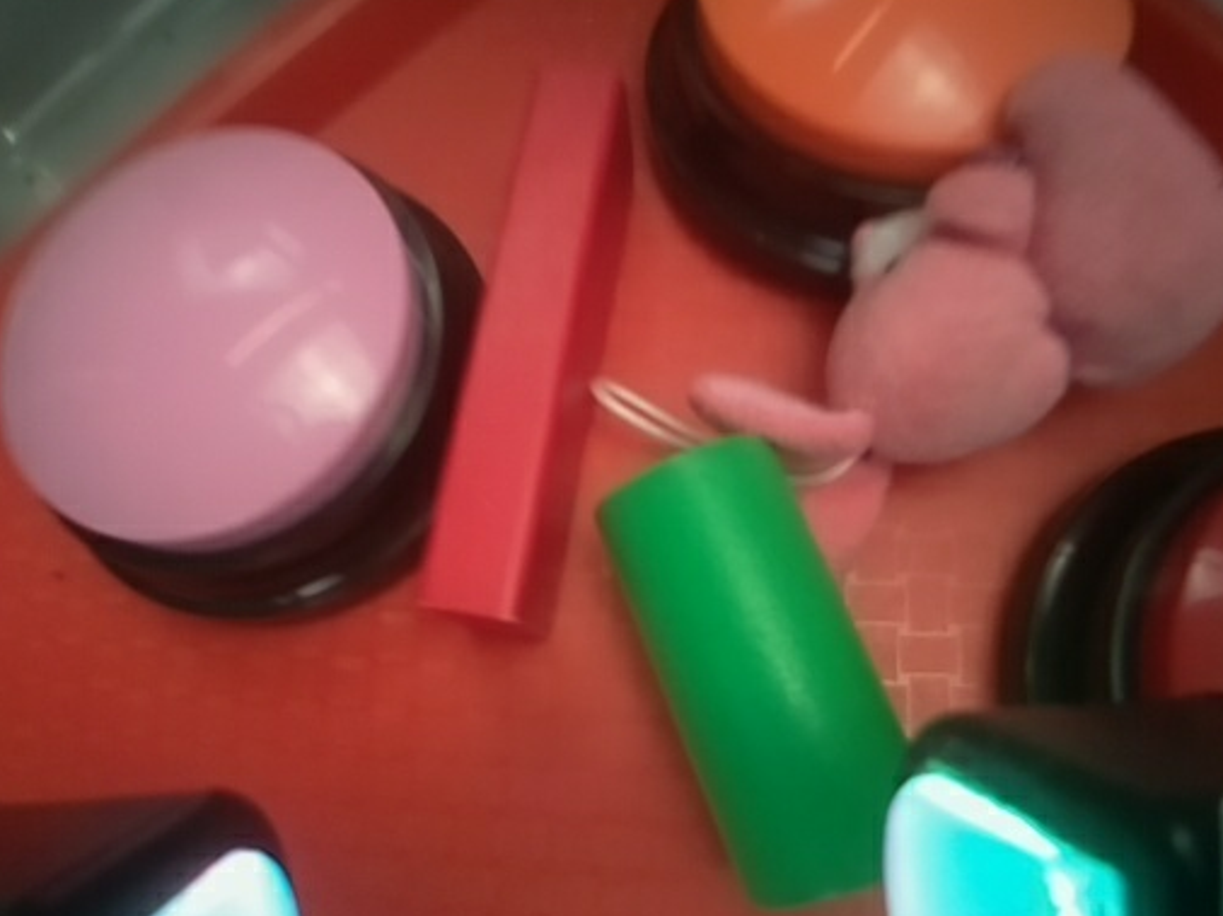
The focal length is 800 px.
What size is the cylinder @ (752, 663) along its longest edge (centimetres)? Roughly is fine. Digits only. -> 6
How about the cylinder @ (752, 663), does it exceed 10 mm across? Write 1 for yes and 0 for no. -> 1
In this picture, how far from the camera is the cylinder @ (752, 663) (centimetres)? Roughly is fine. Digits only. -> 10
